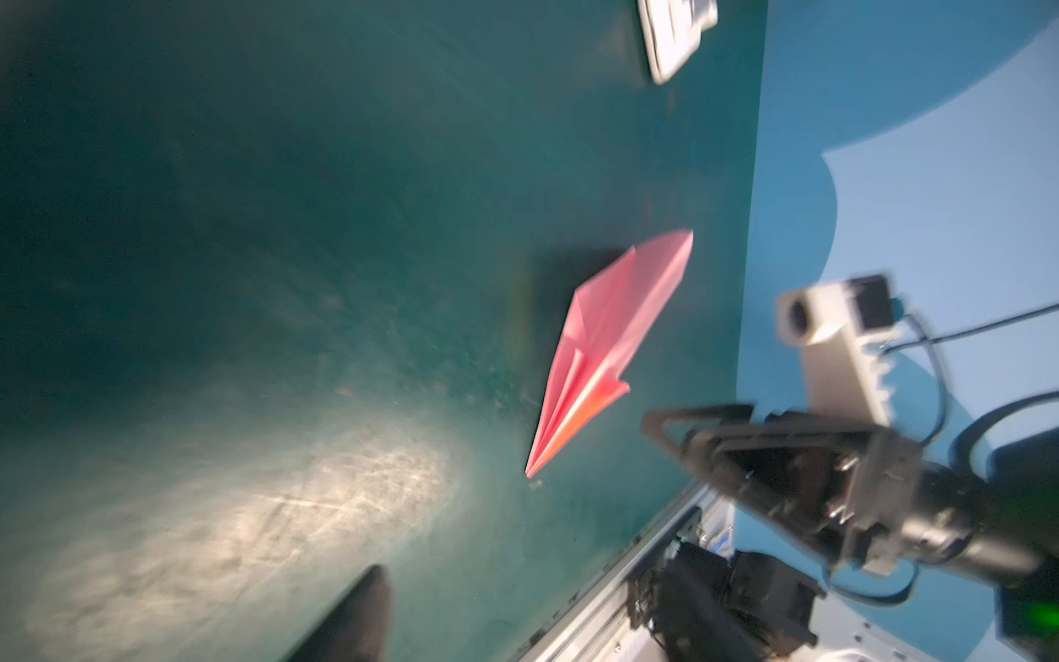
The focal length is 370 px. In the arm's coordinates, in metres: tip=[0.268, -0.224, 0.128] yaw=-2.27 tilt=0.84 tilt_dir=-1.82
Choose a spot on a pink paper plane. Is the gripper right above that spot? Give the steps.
Pink paper plane: pixel (582, 380)
Going straight down, the gripper lands at: (343, 436)
Error right in the picture ≈ 0.172 m
Error up in the picture ≈ 0.000 m
Picture right, in the arm's axes = (cos(yaw), sin(yaw)) = (cos(-2.27), sin(-2.27)) = (-0.644, -0.765)
Picture up, in the arm's axes = (-sin(yaw), cos(yaw)) = (0.765, -0.644)
Move = error right × picture right + error up × picture up = 0.172 × (-0.644, -0.765) + 0.000 × (0.765, -0.644) = (-0.111, -0.132) m
New position = tip + move = (0.268, -0.224) + (-0.111, -0.132) = (0.157, -0.356) m
Length of the move = √((-0.111)² + (-0.132)²) = 0.172 m
Lined up (within 0.02 m)? 0.172 ≥ 0.02, so no
